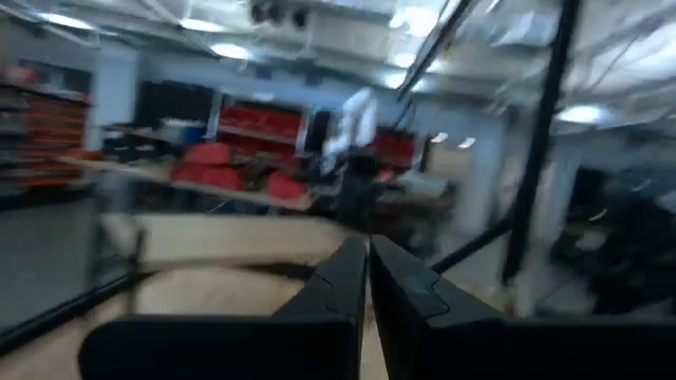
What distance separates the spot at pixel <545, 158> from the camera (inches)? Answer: 28.4 inches
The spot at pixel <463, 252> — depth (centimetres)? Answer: 75.2 centimetres
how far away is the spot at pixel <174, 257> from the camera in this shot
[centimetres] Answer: 35.8 centimetres
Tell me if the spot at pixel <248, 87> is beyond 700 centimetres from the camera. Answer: No
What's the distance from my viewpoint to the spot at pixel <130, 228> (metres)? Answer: 0.373 metres
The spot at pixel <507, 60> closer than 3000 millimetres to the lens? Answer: No
